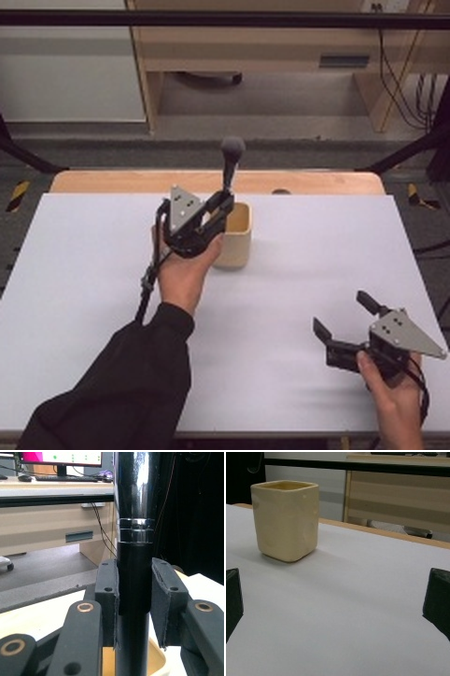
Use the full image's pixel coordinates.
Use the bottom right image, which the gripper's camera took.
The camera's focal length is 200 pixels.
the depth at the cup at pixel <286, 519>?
27.5 centimeters
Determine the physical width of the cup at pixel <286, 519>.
9.9 centimeters
